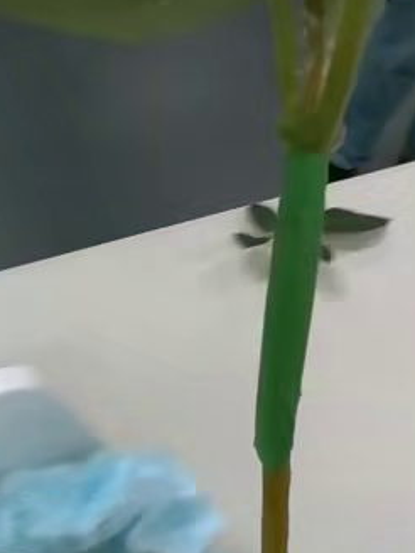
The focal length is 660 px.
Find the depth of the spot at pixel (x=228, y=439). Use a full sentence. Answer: From the viewpoint of this photo, the spot at pixel (x=228, y=439) is 43.7 cm away.
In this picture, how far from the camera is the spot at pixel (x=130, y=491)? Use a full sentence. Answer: As far as I can tell, the spot at pixel (x=130, y=491) is 32.5 cm from the camera.
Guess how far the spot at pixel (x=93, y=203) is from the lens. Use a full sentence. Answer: The spot at pixel (x=93, y=203) has a depth from the camera of 168.7 cm.
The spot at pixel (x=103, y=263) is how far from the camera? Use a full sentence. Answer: The z-distance from the camera to the spot at pixel (x=103, y=263) is 53.4 cm.
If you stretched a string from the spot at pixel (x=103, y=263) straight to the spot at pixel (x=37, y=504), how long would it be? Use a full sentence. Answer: The 3D distance between the spot at pixel (x=103, y=263) and the spot at pixel (x=37, y=504) comes to 24.8 cm.
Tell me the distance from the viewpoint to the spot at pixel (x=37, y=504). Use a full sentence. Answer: Seen from the camera, the spot at pixel (x=37, y=504) lies at a depth of 31.5 cm.
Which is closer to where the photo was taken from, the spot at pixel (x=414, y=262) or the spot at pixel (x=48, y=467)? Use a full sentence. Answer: In the comparison between the spot at pixel (x=414, y=262) and the spot at pixel (x=48, y=467), the closer to the camera is the spot at pixel (x=48, y=467).
